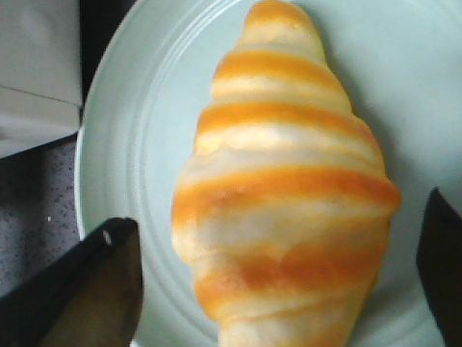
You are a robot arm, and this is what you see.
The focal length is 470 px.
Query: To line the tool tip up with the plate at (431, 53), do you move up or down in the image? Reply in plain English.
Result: Move up in the image.
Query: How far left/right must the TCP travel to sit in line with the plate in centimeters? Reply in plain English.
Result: It comes to 6.0 centimetres right.
